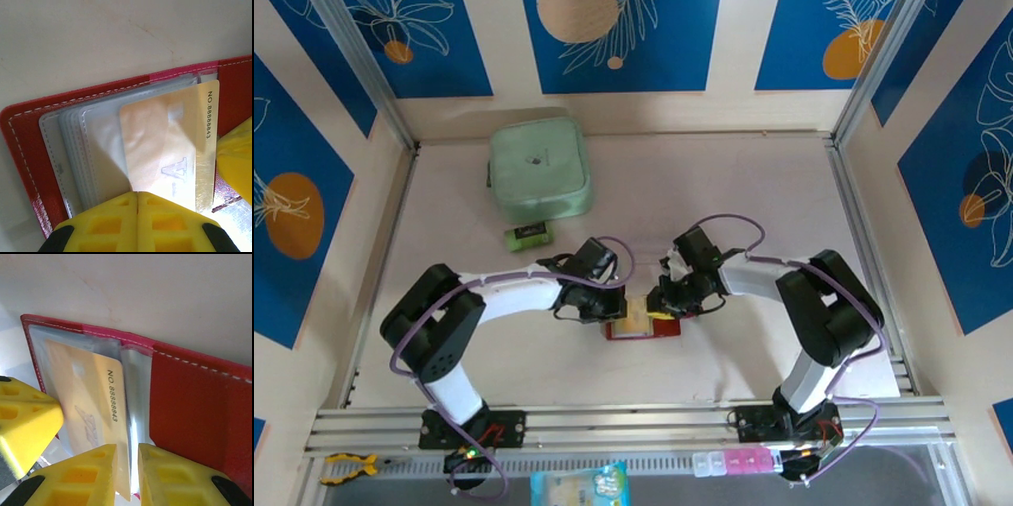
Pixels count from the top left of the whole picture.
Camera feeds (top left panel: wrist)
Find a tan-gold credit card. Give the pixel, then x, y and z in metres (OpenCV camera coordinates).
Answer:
[176,136], at (0.023, 0.005, 0.094)

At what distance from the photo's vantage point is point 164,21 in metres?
0.087

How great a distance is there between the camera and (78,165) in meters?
0.080

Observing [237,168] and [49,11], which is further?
[237,168]

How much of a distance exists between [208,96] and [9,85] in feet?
0.270

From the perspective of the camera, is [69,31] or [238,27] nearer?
[69,31]

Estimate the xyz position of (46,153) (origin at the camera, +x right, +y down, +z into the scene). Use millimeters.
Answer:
(-30, 10, 77)

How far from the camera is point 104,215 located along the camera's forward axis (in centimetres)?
7.1

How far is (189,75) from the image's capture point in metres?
0.097

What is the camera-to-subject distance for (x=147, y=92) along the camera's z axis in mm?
81

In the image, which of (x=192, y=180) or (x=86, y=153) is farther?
(x=192, y=180)

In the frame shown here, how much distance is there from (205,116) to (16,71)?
82 mm

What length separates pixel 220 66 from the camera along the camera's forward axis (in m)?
0.105

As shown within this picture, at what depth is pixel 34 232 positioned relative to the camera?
8.9cm

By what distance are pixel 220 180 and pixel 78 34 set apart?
11.9cm

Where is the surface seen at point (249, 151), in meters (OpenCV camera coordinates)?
(0.058, 0.012, 0.095)

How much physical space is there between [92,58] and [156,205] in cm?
6.0

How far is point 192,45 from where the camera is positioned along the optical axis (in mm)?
98
